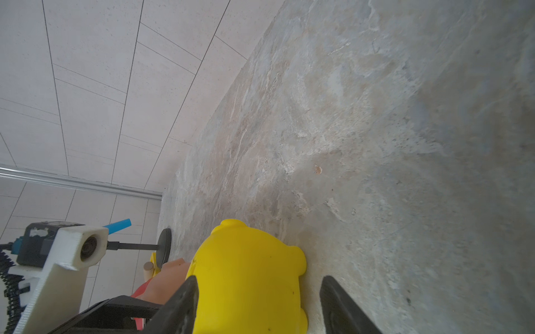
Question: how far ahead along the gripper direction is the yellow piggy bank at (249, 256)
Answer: 47 millimetres.

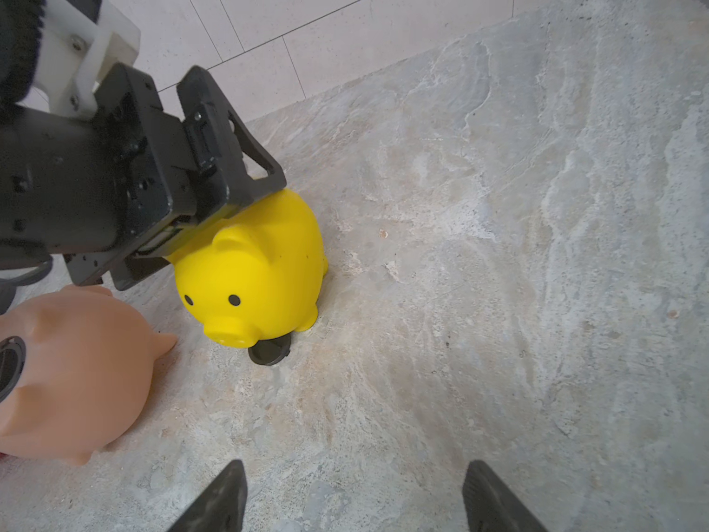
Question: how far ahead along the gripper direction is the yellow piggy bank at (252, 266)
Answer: 109 millimetres.

